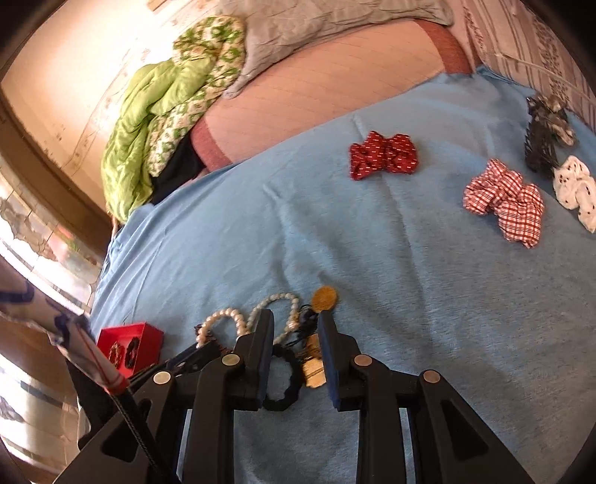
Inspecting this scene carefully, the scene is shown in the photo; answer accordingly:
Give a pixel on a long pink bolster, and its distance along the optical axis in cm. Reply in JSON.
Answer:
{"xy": [327, 93], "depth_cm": 41.8}

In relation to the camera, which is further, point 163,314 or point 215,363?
point 163,314

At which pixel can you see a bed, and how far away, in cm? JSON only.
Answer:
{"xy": [373, 260], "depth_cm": 19.9}

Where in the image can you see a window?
[34,242]

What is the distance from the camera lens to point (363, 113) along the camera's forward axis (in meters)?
0.377

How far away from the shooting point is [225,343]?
22.6 centimetres

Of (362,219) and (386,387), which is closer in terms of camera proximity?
(386,387)

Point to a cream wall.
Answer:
[75,56]

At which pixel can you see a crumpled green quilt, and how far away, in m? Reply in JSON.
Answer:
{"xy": [149, 123], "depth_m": 0.554}

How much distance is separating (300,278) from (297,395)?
0.377 feet

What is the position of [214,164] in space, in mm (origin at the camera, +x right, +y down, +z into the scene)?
(-227, -264, 588)

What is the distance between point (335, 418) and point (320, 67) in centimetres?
60.2

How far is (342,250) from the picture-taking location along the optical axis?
22.2 centimetres

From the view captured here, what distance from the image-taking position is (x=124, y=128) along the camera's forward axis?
494mm

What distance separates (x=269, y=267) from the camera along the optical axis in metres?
0.260

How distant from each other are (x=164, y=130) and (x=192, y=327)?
59.4 cm

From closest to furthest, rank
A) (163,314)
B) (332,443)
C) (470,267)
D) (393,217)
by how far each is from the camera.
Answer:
1. (332,443)
2. (470,267)
3. (393,217)
4. (163,314)

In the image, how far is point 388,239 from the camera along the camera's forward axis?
202 mm

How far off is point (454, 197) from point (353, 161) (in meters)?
0.136

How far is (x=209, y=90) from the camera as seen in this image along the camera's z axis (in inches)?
17.44

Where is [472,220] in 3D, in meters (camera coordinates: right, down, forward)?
(0.165, -0.034, 0.163)

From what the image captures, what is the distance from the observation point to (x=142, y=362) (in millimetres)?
235
